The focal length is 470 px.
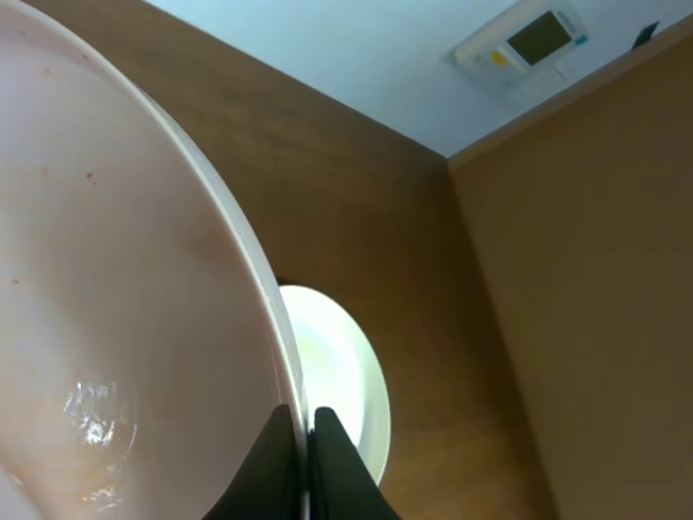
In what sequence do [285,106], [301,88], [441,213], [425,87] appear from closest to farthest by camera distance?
[285,106] → [301,88] → [425,87] → [441,213]

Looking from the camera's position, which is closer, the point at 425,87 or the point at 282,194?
the point at 282,194

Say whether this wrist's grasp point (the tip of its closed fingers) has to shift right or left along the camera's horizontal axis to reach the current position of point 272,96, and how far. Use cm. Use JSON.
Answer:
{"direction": "left", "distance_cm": 7.5}

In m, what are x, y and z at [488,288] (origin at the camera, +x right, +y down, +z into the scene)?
(0.222, 0.044, 0.764)

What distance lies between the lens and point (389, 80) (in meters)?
0.618

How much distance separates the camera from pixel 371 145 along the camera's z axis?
655 millimetres

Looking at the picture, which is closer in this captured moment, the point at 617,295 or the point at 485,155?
the point at 617,295

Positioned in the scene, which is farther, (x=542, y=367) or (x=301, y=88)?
(x=542, y=367)

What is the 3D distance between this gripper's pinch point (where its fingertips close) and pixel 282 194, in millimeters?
393

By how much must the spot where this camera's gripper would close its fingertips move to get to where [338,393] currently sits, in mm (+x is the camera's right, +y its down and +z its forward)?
(2, 83, 320)

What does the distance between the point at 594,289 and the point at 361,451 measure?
17.25 inches

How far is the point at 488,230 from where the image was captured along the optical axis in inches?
30.77

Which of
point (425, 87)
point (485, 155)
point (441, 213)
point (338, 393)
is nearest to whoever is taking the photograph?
point (338, 393)

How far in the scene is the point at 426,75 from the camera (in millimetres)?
627

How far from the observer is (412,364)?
0.524 metres

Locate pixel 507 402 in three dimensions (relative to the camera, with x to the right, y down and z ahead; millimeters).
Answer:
(218, 194, 662)

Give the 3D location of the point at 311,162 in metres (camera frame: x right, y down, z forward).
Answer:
(-0.041, -0.110, 0.530)

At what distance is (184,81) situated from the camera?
42.4cm

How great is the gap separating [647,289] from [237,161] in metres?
0.545

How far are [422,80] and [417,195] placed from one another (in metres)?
0.161

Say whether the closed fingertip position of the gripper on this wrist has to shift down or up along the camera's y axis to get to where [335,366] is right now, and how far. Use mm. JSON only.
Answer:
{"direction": "down", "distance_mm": 61}

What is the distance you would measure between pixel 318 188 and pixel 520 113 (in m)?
0.419

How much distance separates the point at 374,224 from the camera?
581mm

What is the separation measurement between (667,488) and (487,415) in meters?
0.222

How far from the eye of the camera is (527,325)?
28.37 inches

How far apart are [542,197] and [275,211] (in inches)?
18.30

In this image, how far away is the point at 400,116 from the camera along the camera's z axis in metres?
0.701
